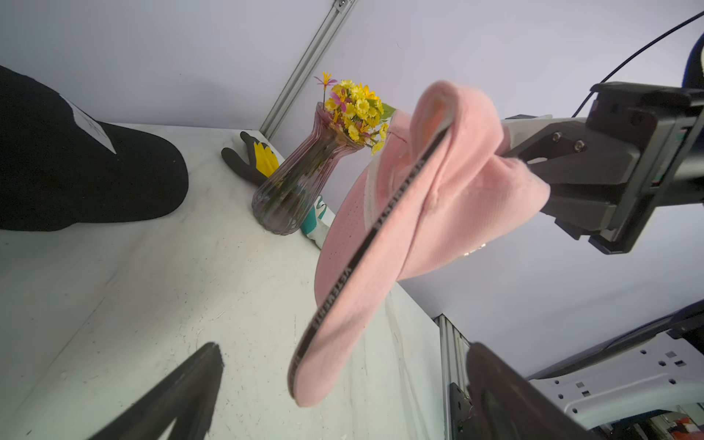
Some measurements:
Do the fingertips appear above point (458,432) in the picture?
Yes.
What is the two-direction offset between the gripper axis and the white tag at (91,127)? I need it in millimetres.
Go 278 millimetres to the left and 49 millimetres up.
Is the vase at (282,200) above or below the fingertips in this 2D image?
In the 2D image, the vase at (282,200) is above the fingertips.
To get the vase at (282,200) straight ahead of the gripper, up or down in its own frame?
In the tool frame, pointing straight at the vase at (282,200) requires the gripper to move down.
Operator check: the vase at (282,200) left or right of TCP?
Confirmed: left.
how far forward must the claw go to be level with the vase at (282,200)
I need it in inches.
13.2 inches more.
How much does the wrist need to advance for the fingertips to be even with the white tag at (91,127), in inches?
Estimated 8.6 inches.
